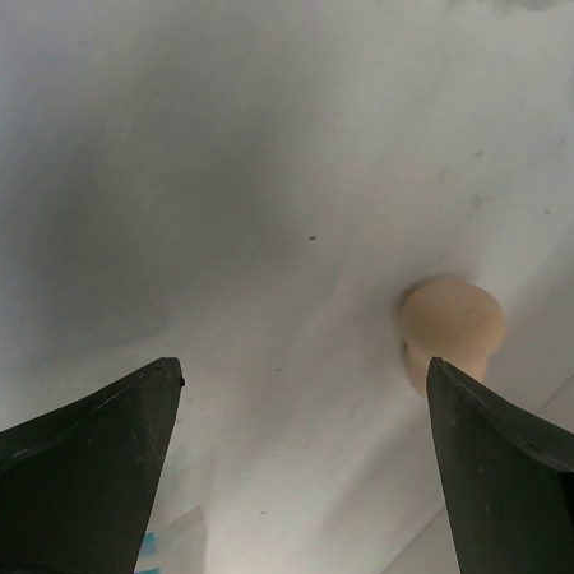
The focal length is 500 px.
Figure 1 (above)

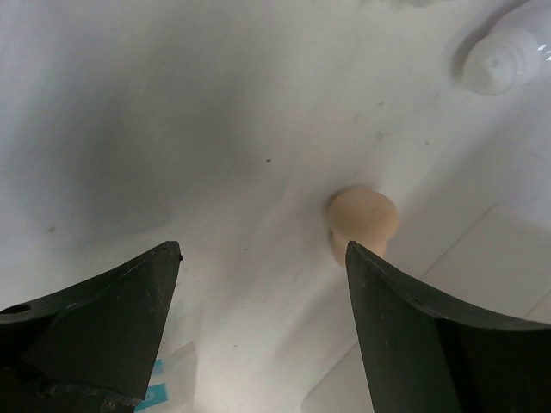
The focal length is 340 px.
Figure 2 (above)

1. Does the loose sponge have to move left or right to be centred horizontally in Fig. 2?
left
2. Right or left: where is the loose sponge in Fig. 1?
right
